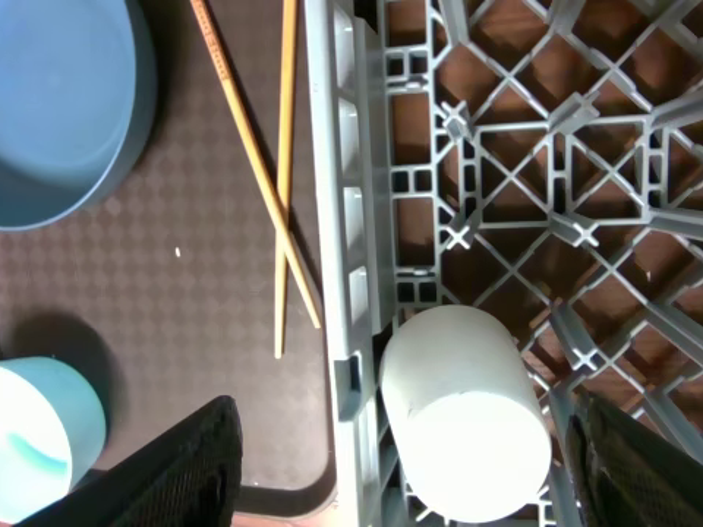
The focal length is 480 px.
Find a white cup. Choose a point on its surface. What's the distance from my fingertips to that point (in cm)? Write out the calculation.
Where the fingertips would meet: pixel (395, 435), depth: about 9.5 cm
White cup: pixel (457, 394), depth: about 17.9 cm
Forward = object depth - fingertip depth = 17.9 - 9.5 = 8.4 cm
Right of the fingertips: about 2.3 cm
Down from the fingertips: about 1.5 cm
Straight-line distance = sqrt(forward^2 + right^2 + down^2) = sqrt(8.4^2 + 2.3^2 + 1.5^2) = 8.8 cm
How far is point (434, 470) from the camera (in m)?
0.185
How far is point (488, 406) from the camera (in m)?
0.179
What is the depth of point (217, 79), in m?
0.306
